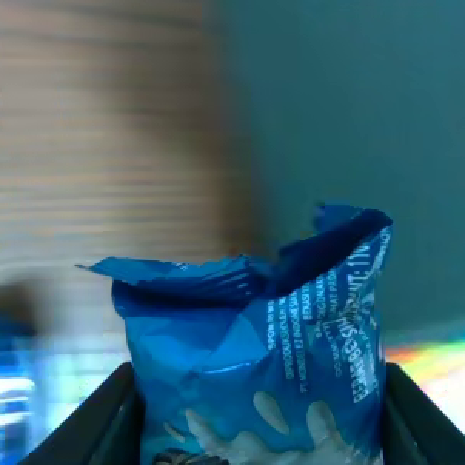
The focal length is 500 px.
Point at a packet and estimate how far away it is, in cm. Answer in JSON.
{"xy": [256, 345], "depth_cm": 7.3}
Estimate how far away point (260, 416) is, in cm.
7.2
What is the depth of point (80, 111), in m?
0.221
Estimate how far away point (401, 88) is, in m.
0.221
